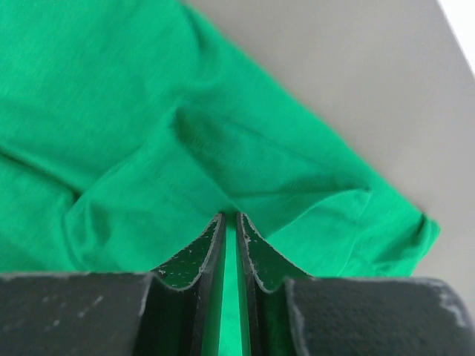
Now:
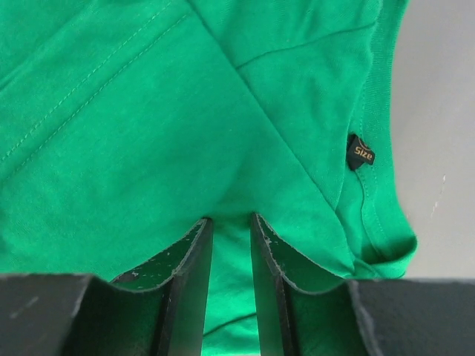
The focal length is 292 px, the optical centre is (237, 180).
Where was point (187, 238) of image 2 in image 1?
on the gripper
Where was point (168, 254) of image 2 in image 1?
on the gripper
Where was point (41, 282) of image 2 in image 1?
on the gripper
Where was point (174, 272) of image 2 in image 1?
on the gripper
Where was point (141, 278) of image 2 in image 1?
on the gripper
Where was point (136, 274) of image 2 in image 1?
on the gripper
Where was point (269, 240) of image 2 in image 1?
on the gripper
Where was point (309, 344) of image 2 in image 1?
on the gripper
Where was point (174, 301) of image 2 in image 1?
on the gripper
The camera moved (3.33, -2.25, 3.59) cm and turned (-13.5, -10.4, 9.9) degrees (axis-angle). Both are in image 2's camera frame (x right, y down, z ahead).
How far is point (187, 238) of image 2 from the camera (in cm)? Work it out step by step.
In image 1: it moves with the camera, so can't triangulate
Depth ~ 10.6 cm
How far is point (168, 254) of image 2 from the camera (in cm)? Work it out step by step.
In image 1: it moves with the camera, so can't triangulate
Depth ~ 9.1 cm
